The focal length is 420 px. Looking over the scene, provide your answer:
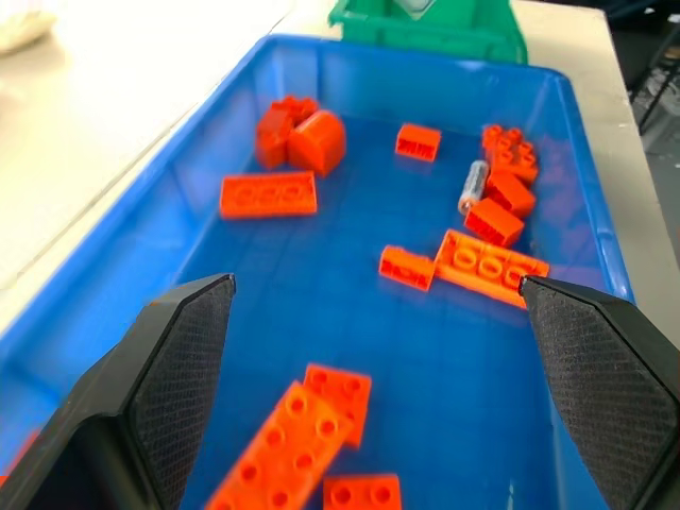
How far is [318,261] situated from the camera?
0.246m

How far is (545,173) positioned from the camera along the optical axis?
0.257 m

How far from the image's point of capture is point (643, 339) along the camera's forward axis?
0.064 metres

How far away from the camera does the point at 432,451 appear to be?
7.09 inches

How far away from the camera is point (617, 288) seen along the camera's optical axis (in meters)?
0.162

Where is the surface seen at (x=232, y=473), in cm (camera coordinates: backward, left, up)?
(-15.7, 4.1, -8.2)

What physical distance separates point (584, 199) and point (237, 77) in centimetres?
21.8

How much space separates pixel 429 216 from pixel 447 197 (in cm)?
2.4

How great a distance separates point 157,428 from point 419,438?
14.7 cm

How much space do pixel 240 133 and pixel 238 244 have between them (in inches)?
3.33

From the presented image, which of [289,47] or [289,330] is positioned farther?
[289,47]

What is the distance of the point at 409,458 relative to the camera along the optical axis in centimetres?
17.8

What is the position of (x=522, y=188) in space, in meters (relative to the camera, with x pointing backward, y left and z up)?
(-0.265, -0.116, 0.044)

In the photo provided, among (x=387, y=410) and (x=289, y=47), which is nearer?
(x=387, y=410)

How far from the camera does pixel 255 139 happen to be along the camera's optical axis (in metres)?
0.309

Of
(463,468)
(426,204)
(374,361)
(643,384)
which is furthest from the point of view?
(426,204)

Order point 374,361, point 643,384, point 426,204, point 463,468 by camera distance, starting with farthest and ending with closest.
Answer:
point 426,204, point 374,361, point 463,468, point 643,384

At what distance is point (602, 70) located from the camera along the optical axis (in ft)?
1.393

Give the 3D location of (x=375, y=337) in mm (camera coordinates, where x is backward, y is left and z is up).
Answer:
(-215, -18, -41)

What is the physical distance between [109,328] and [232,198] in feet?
0.358

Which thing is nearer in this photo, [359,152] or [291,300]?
[291,300]

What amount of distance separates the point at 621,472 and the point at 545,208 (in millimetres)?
204

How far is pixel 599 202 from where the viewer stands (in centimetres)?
19.5
